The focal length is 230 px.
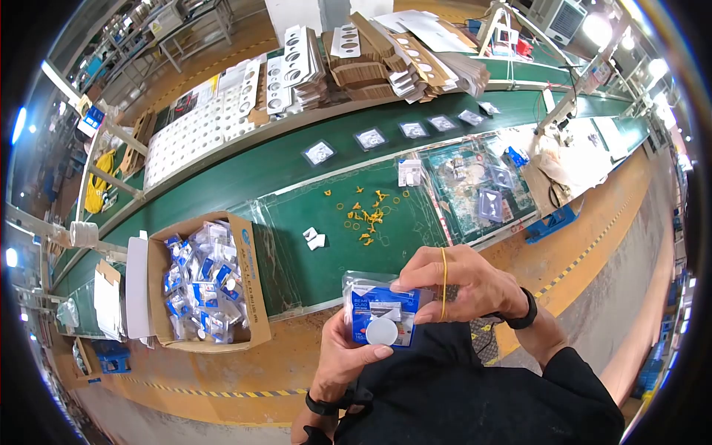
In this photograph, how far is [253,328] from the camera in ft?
1.652

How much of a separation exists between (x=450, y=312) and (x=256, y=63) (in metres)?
1.271

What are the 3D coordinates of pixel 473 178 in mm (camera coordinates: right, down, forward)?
(433, -148, 738)

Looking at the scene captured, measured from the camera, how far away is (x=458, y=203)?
0.723 metres

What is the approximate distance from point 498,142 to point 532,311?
0.780 meters

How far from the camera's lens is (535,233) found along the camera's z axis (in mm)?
1318

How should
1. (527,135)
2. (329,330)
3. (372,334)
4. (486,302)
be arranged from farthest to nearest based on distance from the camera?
(527,135), (329,330), (372,334), (486,302)

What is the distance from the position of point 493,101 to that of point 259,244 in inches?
45.61

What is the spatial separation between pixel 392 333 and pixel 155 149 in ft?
4.398

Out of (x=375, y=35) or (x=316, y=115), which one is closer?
(x=375, y=35)

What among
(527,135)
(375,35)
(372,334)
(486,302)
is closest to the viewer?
(486,302)

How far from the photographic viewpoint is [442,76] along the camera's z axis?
0.648 meters

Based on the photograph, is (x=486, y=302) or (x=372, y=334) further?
(x=372, y=334)

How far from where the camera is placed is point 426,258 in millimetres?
225

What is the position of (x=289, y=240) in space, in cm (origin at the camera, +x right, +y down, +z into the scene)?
(-20.7, 6.8, 70.9)

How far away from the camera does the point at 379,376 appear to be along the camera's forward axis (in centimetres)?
33.8

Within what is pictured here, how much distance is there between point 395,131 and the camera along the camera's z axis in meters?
0.783

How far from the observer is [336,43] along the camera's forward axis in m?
0.642

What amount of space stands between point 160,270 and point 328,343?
757mm

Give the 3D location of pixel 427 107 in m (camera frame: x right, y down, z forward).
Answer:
(0.301, -0.457, 0.820)

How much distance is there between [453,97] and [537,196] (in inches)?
21.63

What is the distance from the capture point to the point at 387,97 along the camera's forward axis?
0.720m
